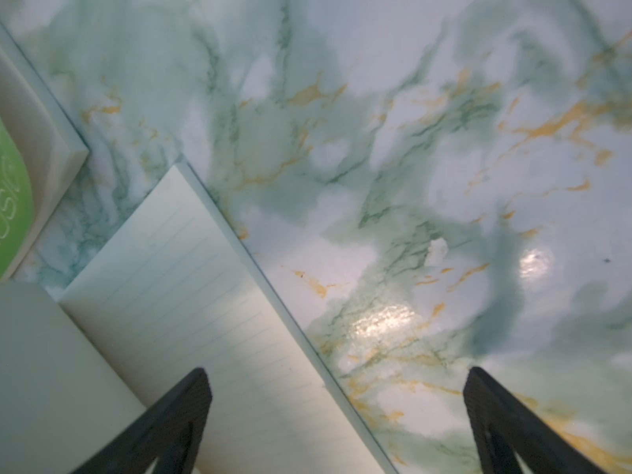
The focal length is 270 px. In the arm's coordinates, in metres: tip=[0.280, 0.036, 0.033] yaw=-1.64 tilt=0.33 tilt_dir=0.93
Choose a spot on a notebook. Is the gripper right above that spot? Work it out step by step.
Notebook: pixel (171, 301)
Going straight down, the gripper lands at: (342, 336)
Offset right in the picture ≈ -0.095 m
Offset up in the picture ≈ 0.000 m
Picture right, in the arm's axes = (cos(yaw), sin(yaw)) = (cos(-1.64), sin(-1.64)) = (-0.069, -0.998)
Picture up, in the arm's axes = (-sin(yaw), cos(yaw)) = (0.998, -0.069)
Move = offset right × picture right + offset up × picture up = -0.095 × (-0.069, -0.998) + 0.000 × (0.998, -0.069) = (0.007, 0.095) m
Target = tip + move = (0.280, 0.036) + (0.007, 0.095) = (0.287, 0.131) m
Length of the move = √(0.007² + 0.095²) = 0.095 m
Lined up (within 0.02 m)? 0.095 ≥ 0.02, so no
